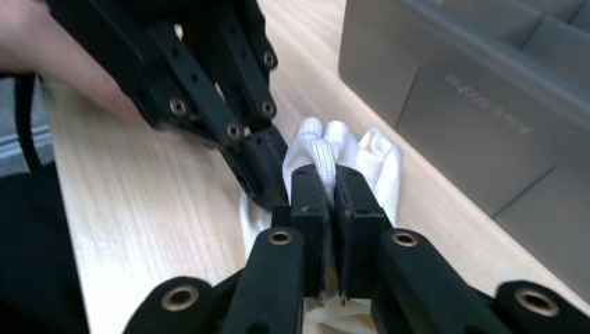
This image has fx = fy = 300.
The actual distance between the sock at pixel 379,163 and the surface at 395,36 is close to 2.9 in.
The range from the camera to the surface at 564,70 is 7.9 in.
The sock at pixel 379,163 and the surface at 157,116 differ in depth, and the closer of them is the surface at 157,116.
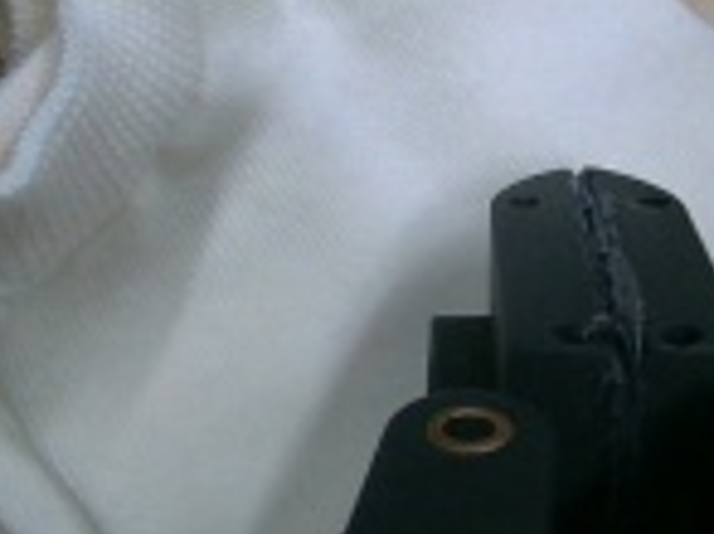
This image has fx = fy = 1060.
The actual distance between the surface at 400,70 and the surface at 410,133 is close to 0.3 in.
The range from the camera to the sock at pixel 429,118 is 4.1 in.
